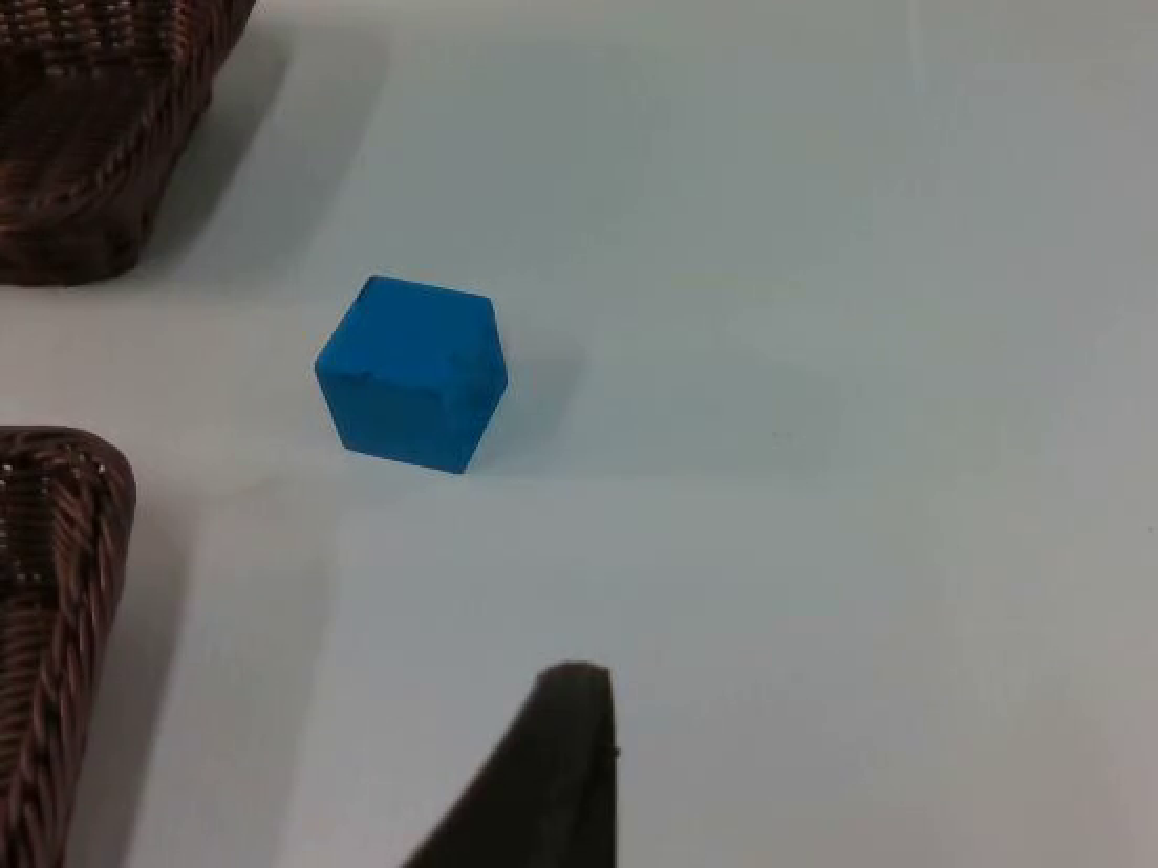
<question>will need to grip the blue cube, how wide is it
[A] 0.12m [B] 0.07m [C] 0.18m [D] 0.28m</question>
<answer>B</answer>
